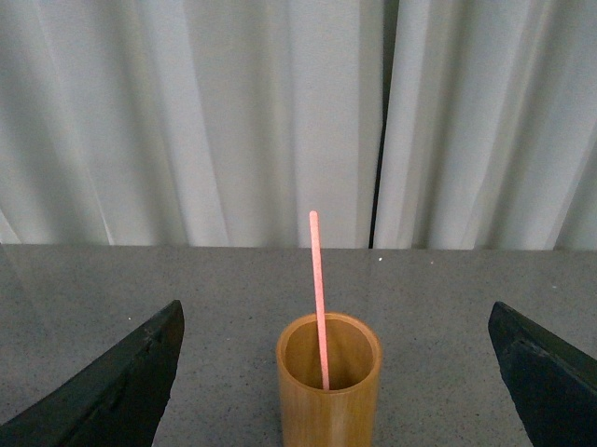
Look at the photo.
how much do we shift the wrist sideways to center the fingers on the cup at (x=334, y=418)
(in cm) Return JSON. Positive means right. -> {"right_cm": 1.7}
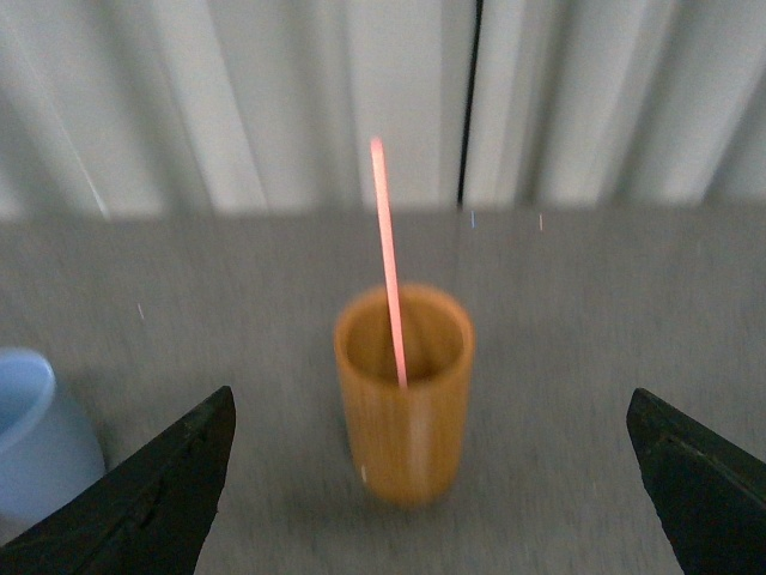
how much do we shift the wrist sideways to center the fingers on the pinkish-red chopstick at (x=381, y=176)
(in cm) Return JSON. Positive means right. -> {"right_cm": -1.0}
